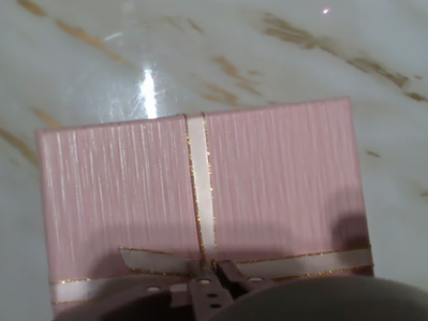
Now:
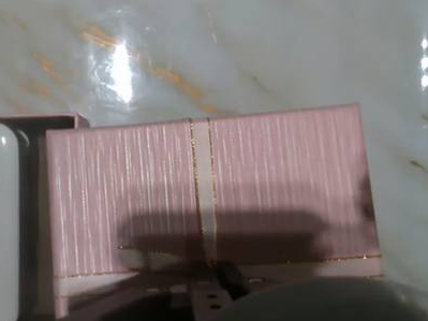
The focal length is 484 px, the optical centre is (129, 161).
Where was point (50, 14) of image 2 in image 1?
[229, 13]
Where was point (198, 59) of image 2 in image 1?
[398, 43]
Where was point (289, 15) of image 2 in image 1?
out of view
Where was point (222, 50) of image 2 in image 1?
[423, 31]
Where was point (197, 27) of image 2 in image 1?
[392, 8]
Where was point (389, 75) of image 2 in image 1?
out of view
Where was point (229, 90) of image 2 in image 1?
out of view
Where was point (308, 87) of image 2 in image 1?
out of view
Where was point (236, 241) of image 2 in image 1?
moved
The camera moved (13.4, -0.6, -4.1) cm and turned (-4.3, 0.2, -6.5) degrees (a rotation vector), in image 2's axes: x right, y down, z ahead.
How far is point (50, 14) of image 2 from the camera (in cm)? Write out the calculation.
In image 1: (229, 13)
Lens distortion: small
Without the rotation = (229, 13) rotated by (4.3, -0.2, 6.5) degrees = (248, -15)
Shift in x = 248 − 50 = 198 px
Pixels from centre = 248 − 129 = 119 px
Depth = (focal length × move right − pixels from centre × move ahead) ÷ shift = (484 × 13.4 − 119 × (-4.1)) ÷ 198 = (6485.6 − (-487.9)) ÷ 198 = 6973.5 ÷ 198 = 35.2 cm
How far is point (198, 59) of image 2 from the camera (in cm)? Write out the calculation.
In image 1: (398, 43)
Lens distortion: small
Without the rotation = (398, 43) rotated by (4.3, -0.2, 6.5) degrees = (415, 36)
Shift in x = 415 − 198 = 217 px
Pixels from centre = 415 − 129 = 286 px
Depth = (focal length × move right − pixels from centre × move ahead) ÷ shift = (484 × 13.4 − 286 × (-4.1)) ÷ 217 = (6485.6 − (-1172.6)) ÷ 217 = 7658.2 ÷ 217 = 35.3 cm
